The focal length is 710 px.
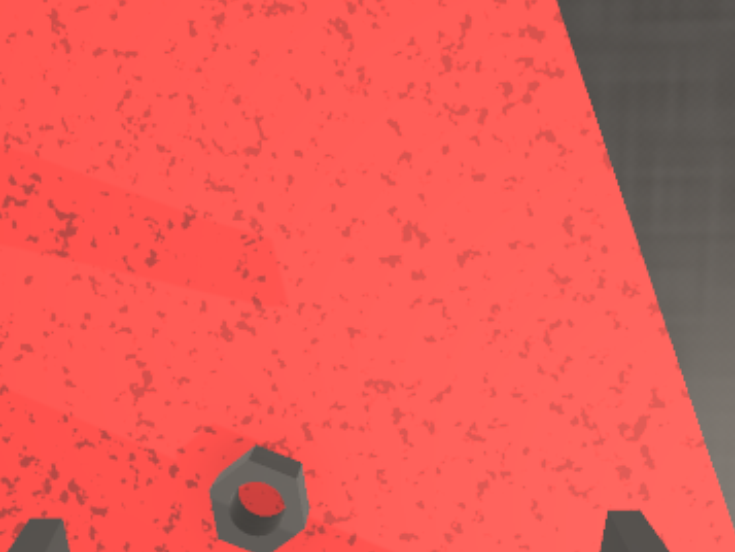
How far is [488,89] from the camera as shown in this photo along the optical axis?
0.202m

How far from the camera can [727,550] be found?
21.2 centimetres

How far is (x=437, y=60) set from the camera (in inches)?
7.93

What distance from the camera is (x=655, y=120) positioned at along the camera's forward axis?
0.203 meters

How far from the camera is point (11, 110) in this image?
20.5 centimetres

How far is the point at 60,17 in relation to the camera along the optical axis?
20.2 centimetres

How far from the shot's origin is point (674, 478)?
0.690ft

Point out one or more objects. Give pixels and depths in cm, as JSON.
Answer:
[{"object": "nut", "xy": [252, 524], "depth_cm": 20.7}]

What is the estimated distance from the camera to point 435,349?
208mm
